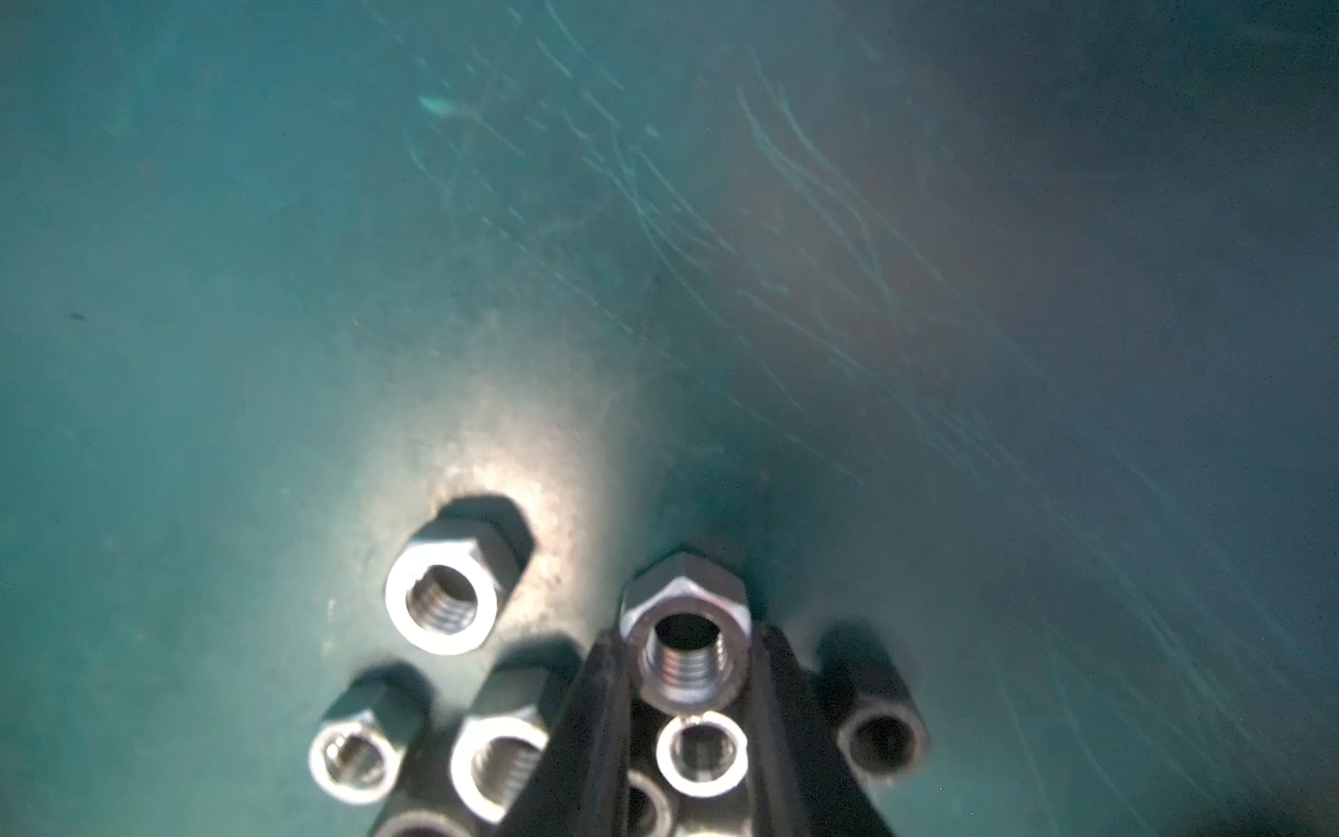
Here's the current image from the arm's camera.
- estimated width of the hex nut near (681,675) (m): 0.023
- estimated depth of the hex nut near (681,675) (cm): 9.0
